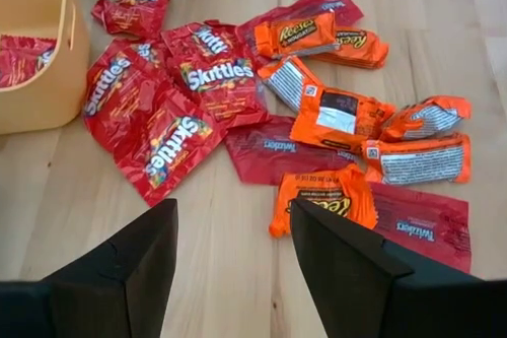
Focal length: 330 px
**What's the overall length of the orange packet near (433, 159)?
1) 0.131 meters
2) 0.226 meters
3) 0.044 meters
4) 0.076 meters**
4

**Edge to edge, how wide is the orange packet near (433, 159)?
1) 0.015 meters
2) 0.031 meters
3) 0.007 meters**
2

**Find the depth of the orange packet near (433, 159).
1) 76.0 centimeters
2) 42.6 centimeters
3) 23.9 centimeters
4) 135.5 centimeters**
3

